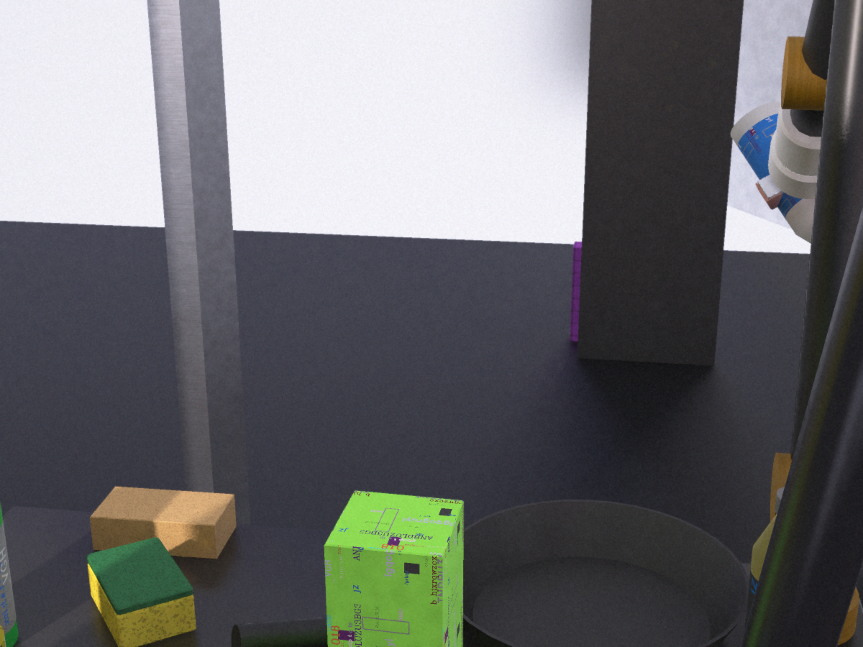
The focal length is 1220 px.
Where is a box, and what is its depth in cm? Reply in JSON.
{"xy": [165, 520], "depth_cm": 105.3}
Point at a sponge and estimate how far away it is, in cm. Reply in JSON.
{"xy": [141, 593], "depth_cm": 93.6}
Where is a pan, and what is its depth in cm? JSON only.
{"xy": [577, 582], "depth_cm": 101.3}
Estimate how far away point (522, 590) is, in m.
1.002
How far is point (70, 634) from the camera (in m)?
0.952
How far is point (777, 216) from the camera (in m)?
5.642
